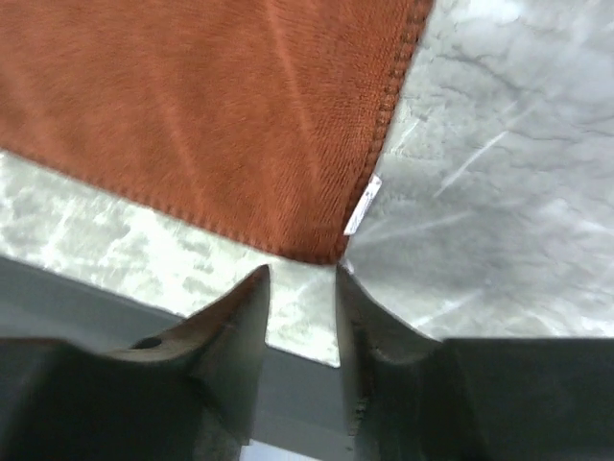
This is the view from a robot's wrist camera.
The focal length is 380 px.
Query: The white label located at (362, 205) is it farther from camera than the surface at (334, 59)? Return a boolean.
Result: True
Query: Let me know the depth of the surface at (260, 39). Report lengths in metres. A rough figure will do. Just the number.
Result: 0.11
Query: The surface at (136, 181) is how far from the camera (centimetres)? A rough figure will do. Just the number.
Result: 15
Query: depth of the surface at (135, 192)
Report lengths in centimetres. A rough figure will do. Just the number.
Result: 15
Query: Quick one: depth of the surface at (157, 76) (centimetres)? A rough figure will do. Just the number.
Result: 12
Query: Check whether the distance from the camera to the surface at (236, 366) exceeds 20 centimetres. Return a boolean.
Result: False
